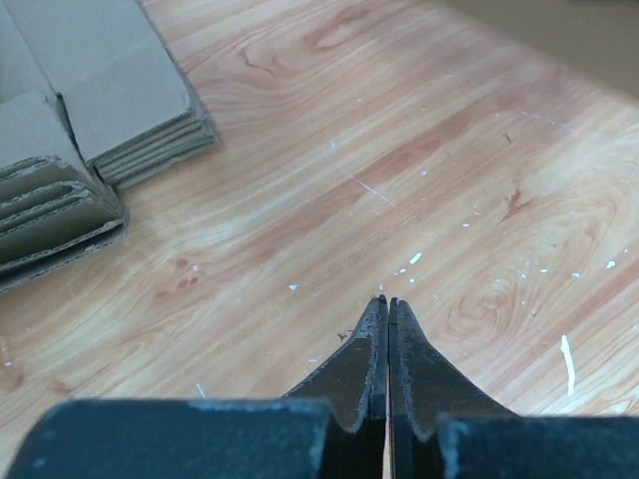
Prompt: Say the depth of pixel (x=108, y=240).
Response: Approximately 217mm.

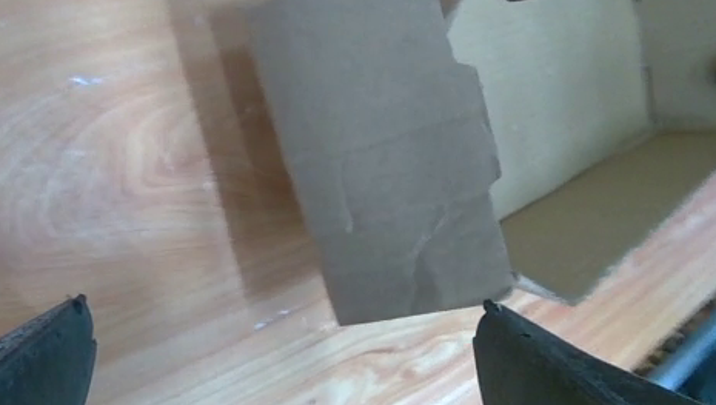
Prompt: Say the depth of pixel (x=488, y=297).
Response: Approximately 162mm.

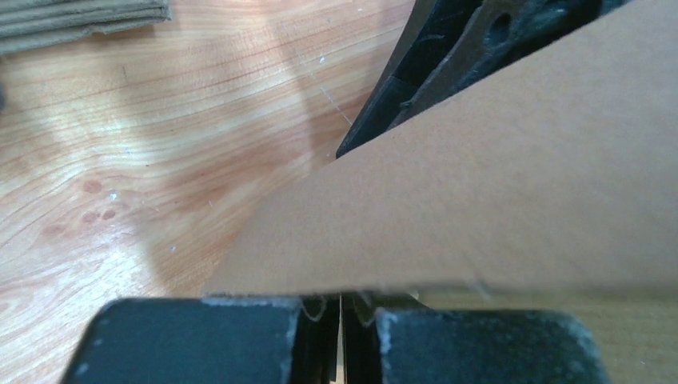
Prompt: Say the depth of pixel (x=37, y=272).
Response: Approximately 116mm.

